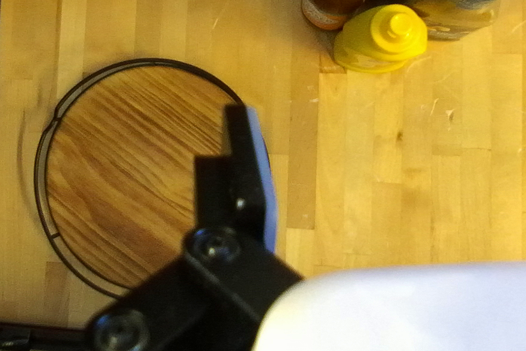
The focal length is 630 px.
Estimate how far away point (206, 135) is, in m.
0.64
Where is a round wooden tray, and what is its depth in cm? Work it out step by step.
Position in the image: (137, 121)
Endpoints: (79, 276), (165, 60)
Span in pixels = sqrt((165 - 79)**2 + (276 - 60)**2) = 232 px
True span ~ 24.0 cm
Depth = focal length * true span / span in pixels = 630 * 24.0 / 232 = 65.2 cm
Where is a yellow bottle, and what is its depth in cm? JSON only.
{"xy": [382, 37], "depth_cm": 51.7}
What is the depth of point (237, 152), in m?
0.12
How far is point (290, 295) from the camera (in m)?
0.08
